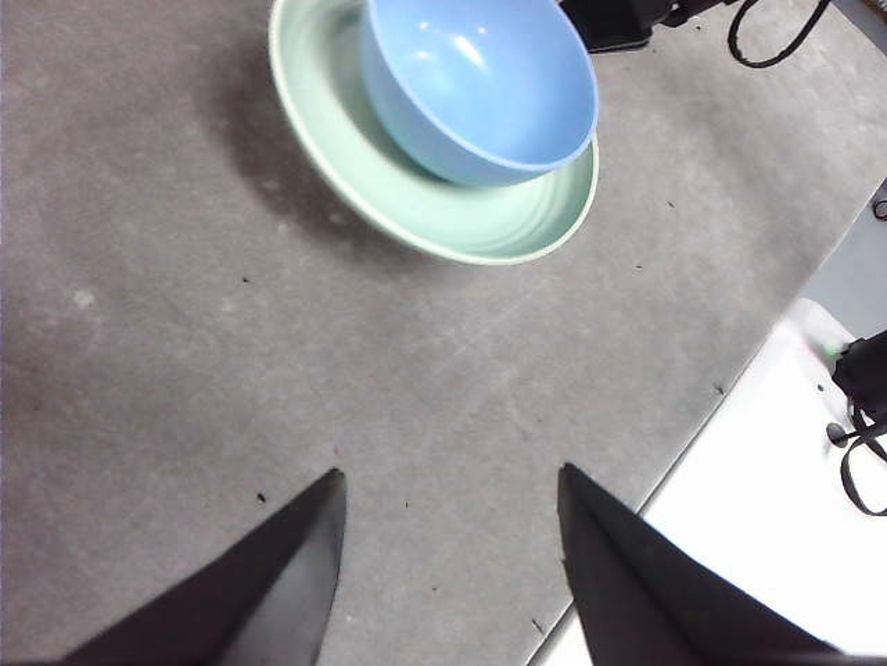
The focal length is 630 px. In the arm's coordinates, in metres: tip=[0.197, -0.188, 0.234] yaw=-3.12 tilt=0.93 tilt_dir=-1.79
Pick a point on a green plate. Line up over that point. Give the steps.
Green plate: pixel (516, 222)
Going straight down, the gripper lands at: (320, 618)
Gap right in the image ≈ 0.099 m
Gap up in the image ≈ 0.243 m
Image right, in the arm's axes = (cos(yaw), sin(yaw)) = (cos(-3.12), sin(-3.12)) = (-1.000, -0.022)
Image up, in the arm's axes = (-sin(yaw), cos(yaw)) = (0.022, -1.000)
Move = gap right · image right + gap up · image up = 0.099 · (-1.000, -0.022) + 0.243 · (0.022, -1.000) = (-0.094, -0.245) m
Goal = tip + move = (0.197, -0.188) + (-0.094, -0.245) = (0.103, -0.433) m
Length of the move = √((-0.094)² + (-0.245)²) = 0.262 m
Lined up before the move (within 0.02 m)? 0.262 ≥ 0.02, so no
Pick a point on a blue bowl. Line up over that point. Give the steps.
Blue bowl: pixel (481, 86)
Going straight down, the gripper lands at: (320, 618)
Gap right in the image ≈ 0.067 m
Gap up in the image ≈ 0.332 m
Image right, in the arm's axes = (cos(yaw), sin(yaw)) = (cos(-3.12), sin(-3.12)) = (-1.000, -0.022)
Image up, in the arm's axes = (-sin(yaw), cos(yaw)) = (0.022, -1.000)
Move = gap right · image right + gap up · image up = 0.067 · (-1.000, -0.022) + 0.332 · (0.022, -1.000) = (-0.060, -0.333) m
Goal = tip + move = (0.197, -0.188) + (-0.060, -0.333) = (0.137, -0.521) m
Length of the move = √((-0.060)² + (-0.333)²) = 0.338 m
Lined up before the move (within 0.02 m)? 0.338 ≥ 0.02, so no
